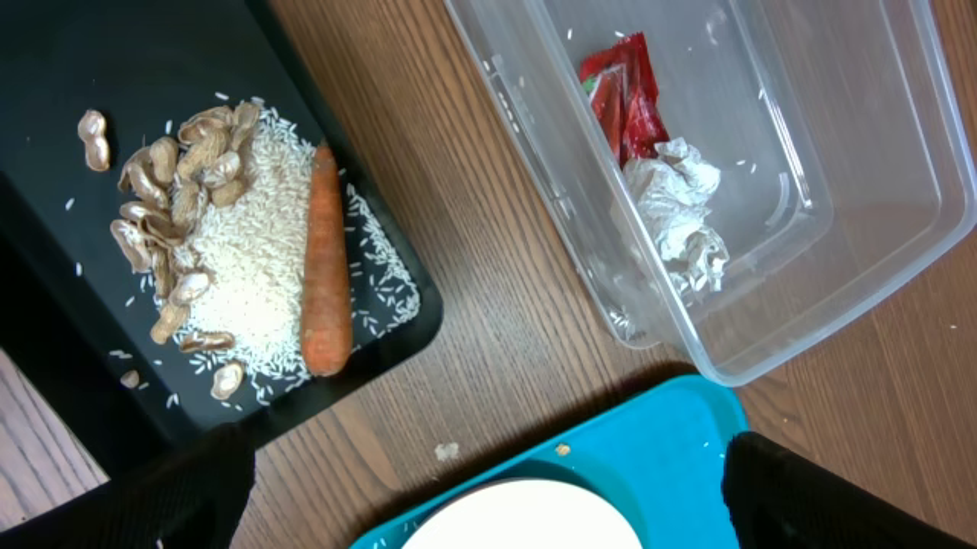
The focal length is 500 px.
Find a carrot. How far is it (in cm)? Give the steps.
Pixel: (321, 260)
Opposite edges: (326, 145), (326, 375)
Apparent span = 375 - 145 = 230 px
Real span ≈ 12.6 cm
Depth = focal length × real span / apparent span = 500 × 12.6 / 230 = 27.4 cm
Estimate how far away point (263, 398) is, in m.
0.29
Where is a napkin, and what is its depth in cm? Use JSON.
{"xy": [680, 214], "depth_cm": 25.8}
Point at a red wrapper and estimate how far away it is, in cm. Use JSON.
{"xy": [626, 92], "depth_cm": 29.0}
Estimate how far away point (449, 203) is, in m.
0.30
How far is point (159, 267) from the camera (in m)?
0.26
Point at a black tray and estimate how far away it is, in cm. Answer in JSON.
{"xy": [77, 305], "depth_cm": 26.1}
